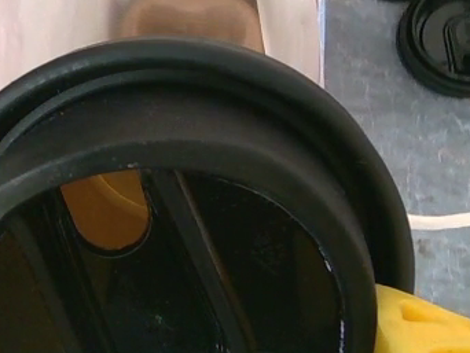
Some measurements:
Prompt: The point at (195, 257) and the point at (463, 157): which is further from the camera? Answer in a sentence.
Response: The point at (463, 157) is further away.

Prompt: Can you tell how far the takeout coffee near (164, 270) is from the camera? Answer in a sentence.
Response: I'd say 87 mm.

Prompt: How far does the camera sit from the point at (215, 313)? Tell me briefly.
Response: Depth: 88 mm.

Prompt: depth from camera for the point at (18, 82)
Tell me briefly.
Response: 87 mm.

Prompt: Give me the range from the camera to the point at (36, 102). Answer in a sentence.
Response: I'd say 88 mm.

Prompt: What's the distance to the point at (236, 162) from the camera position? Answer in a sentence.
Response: I'd estimate 74 mm.

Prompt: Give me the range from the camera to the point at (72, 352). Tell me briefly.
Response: About 87 mm from the camera.

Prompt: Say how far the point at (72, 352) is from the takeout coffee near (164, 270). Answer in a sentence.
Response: It's about 20 mm.

